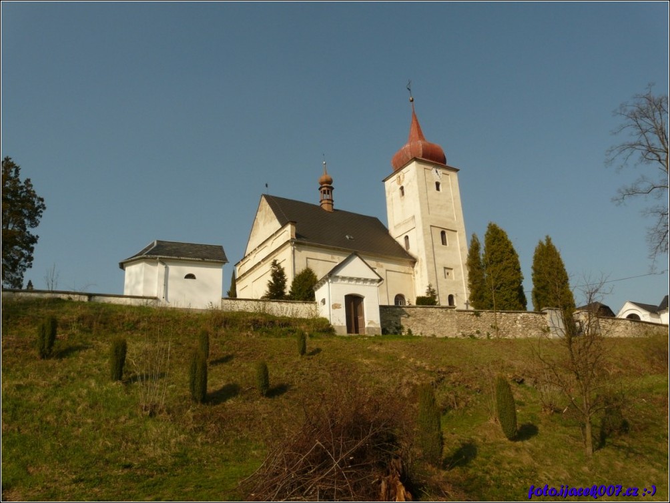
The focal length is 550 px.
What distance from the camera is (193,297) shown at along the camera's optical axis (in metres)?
25.3

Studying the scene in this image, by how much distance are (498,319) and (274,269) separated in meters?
12.3

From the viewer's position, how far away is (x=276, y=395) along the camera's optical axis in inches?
630

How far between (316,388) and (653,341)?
18932mm

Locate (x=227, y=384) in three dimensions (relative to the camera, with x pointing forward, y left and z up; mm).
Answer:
(16406, 3204, -3983)

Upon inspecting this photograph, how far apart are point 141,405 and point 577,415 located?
451 inches

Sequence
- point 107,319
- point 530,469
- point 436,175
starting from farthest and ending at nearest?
point 436,175 > point 107,319 > point 530,469

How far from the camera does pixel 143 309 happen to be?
75.4 ft

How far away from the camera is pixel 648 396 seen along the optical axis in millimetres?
18578

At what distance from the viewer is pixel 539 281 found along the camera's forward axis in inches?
1321

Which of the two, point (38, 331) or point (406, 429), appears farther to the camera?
point (38, 331)

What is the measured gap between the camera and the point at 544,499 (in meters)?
11.2

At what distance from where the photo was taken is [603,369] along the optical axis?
65.1 ft

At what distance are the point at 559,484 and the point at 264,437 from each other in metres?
6.69

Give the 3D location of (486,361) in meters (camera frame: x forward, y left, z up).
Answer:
(21.48, -5.95, -4.33)

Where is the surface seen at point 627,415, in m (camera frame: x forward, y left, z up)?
(16.30, -8.70, -4.87)

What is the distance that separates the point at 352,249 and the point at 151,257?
1380 centimetres

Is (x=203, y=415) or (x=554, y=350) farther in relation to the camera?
(x=554, y=350)

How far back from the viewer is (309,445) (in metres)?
9.14

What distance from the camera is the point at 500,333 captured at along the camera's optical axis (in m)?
28.9

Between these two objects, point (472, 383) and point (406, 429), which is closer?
point (406, 429)

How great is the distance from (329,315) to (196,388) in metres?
11.3

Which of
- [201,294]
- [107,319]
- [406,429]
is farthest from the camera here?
[201,294]
